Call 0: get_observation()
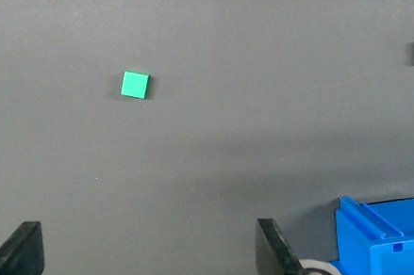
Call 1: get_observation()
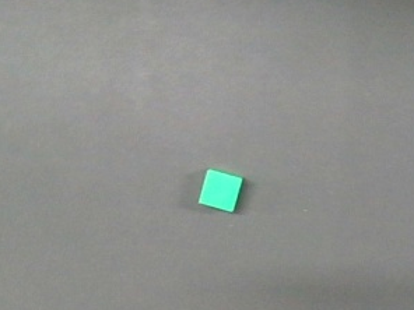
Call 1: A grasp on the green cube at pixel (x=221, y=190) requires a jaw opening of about 1.7 in.
